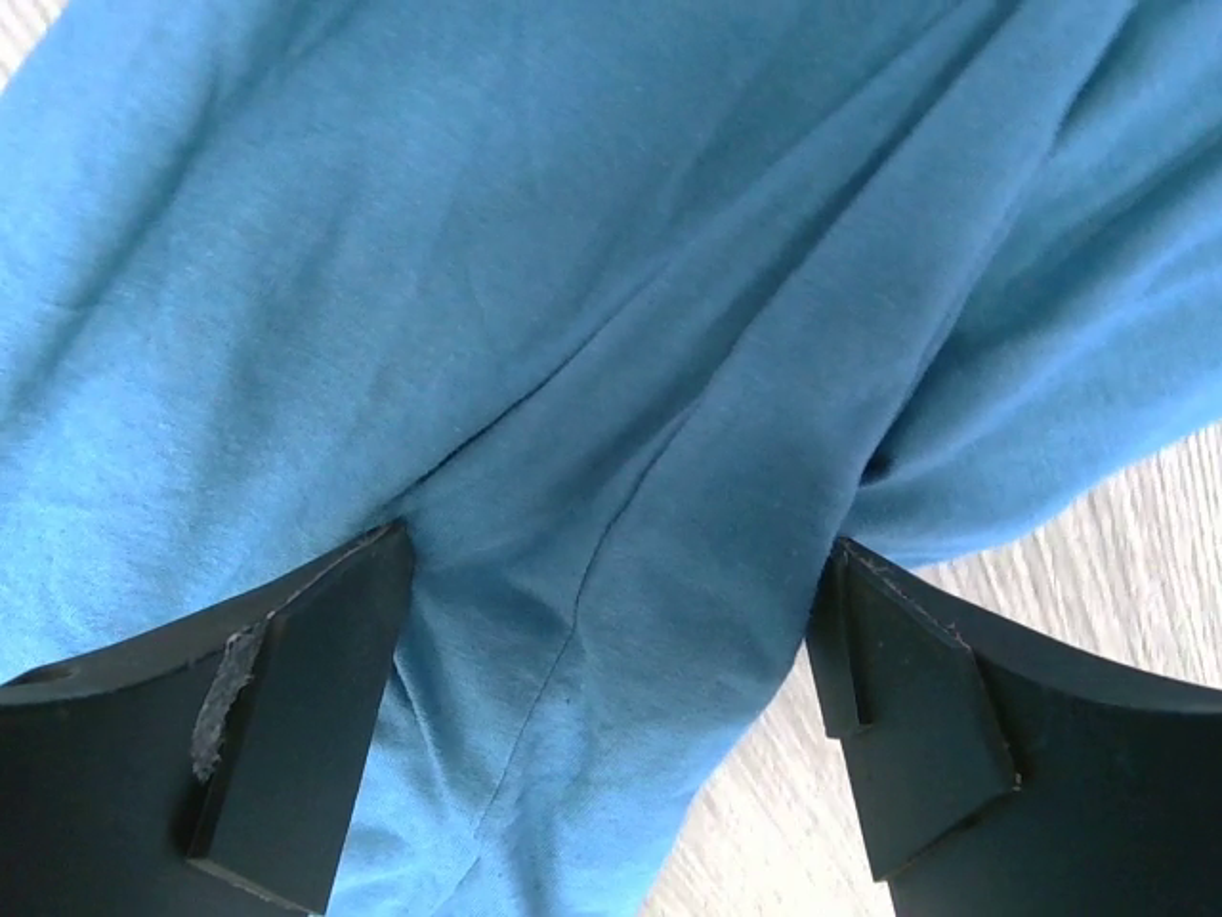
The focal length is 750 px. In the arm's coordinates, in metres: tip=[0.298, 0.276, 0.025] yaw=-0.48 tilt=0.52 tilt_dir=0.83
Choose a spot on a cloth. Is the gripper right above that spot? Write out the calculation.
Cloth: pixel (638, 297)
Going straight down, the gripper lands at: (599, 547)
Offset right in the picture ≈ 0.007 m
Offset up in the picture ≈ 0.050 m
Picture right, in the arm's axes = (cos(yaw), sin(yaw)) = (cos(-0.48), sin(-0.48)) = (0.887, -0.462)
Picture up, in the arm's axes = (-sin(yaw), cos(yaw)) = (0.462, 0.887)
Move = offset right × picture right + offset up × picture up = 0.007 × (0.887, -0.462) + 0.050 × (0.462, 0.887) = (0.029, 0.041) m
Goal = tip + move = (0.298, 0.276) + (0.029, 0.041) = (0.327, 0.317) m
Length of the move = √(0.029² + 0.041²) = 0.050 m
Lined up (within 0.02 m)? 0.050 ≥ 0.02, so no
